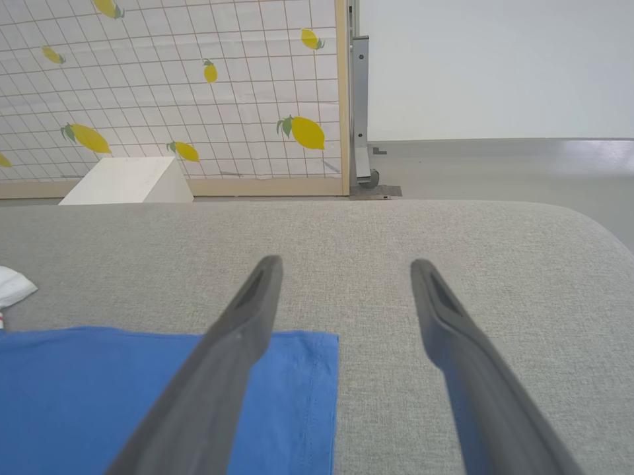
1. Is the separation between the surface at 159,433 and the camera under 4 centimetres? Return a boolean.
False
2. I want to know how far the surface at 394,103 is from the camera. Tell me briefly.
It's roughly 92.6 centimetres from the lens.
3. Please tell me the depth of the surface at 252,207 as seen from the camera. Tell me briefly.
The depth is 39.9 centimetres.
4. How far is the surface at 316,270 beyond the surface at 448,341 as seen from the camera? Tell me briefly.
By about 23.0 centimetres.
